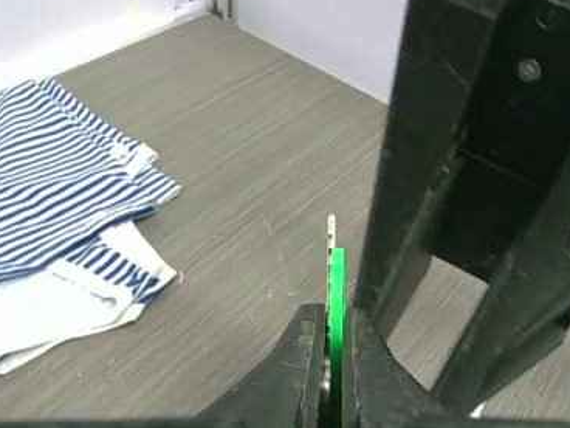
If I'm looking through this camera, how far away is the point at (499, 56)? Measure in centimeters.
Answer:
roughly 15.0 cm
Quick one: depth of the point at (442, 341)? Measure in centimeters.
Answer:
roughly 45.4 cm
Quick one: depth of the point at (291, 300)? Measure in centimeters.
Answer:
roughly 47.7 cm
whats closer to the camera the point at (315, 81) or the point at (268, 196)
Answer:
the point at (268, 196)
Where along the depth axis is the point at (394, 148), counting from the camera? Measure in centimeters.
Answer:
roughly 15.8 cm
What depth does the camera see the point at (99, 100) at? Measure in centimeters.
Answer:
roughly 65.7 cm
